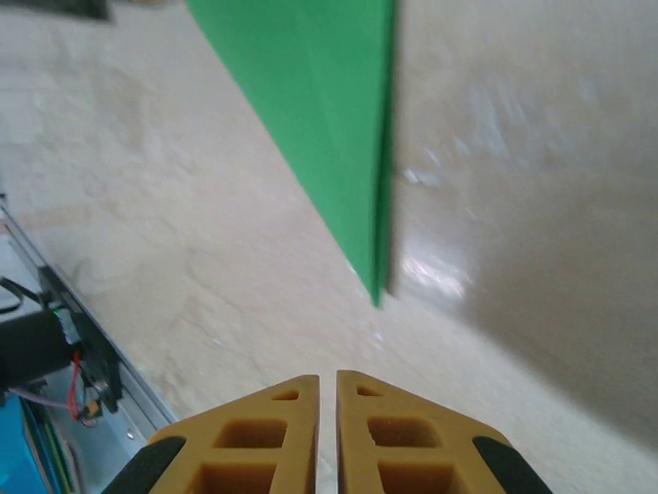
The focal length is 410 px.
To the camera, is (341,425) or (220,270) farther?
(220,270)

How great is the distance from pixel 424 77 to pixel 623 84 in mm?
41

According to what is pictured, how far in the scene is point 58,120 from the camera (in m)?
0.308

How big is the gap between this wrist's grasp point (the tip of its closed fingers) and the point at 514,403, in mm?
48

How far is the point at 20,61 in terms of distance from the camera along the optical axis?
1.126 ft

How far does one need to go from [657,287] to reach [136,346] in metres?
0.315

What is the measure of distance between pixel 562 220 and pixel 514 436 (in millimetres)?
58

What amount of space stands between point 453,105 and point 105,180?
0.246 metres

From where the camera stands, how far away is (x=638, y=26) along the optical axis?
0.069 m

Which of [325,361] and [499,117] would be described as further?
[325,361]

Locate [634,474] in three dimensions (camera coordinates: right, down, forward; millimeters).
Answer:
(66, 49, 86)

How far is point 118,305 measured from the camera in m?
0.310

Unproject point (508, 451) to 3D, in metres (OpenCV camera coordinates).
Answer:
(0.027, 0.031, 0.060)

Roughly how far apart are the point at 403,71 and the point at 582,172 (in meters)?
0.048

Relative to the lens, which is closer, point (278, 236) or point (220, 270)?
point (278, 236)

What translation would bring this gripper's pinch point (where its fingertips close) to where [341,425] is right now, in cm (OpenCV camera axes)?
(0.2, -0.3, -2.6)

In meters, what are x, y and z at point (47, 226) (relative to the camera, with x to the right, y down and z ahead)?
(-0.290, -0.018, 0.418)

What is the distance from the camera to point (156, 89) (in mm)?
190

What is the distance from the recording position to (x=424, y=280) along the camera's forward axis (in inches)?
4.40

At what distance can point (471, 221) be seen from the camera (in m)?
0.098

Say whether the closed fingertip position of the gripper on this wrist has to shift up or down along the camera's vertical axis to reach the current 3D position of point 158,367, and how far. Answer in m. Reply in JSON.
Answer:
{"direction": "down", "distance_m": 0.052}

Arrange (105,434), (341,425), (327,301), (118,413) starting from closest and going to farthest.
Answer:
(341,425)
(327,301)
(118,413)
(105,434)

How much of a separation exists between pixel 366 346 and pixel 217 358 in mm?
109

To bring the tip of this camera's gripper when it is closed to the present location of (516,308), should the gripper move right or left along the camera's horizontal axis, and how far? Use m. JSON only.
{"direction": "right", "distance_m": 0.044}

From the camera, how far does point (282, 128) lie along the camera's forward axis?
13.7 centimetres

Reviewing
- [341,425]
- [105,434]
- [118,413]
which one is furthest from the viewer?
[105,434]

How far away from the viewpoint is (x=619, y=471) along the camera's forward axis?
8.8cm
